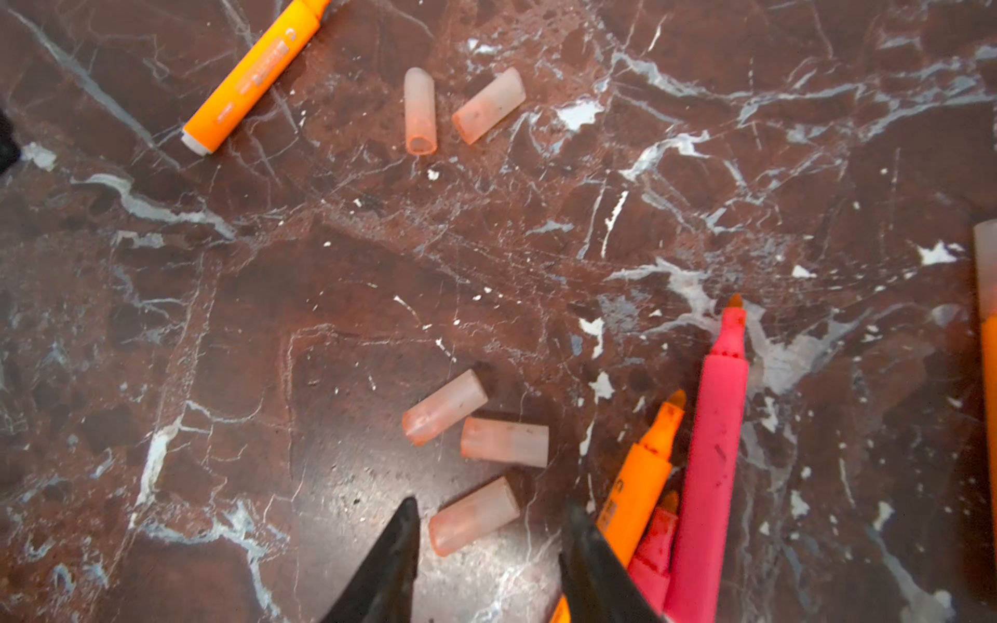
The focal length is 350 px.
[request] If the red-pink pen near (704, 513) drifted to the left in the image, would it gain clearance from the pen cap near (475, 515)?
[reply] no
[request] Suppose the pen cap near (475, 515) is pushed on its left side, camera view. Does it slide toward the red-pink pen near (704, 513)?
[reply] yes
